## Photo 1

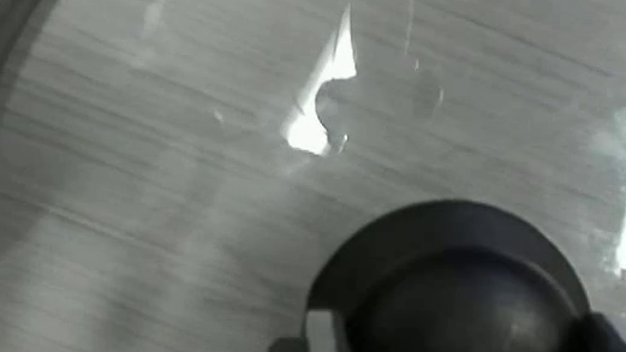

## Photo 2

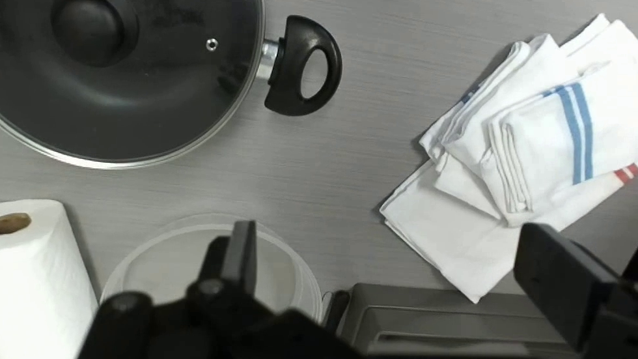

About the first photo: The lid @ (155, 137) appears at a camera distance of 21 cm.
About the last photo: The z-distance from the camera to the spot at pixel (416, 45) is 51 cm.
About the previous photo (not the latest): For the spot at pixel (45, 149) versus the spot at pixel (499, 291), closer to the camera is the spot at pixel (499, 291).
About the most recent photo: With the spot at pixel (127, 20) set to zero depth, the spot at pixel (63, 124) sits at 8 cm.
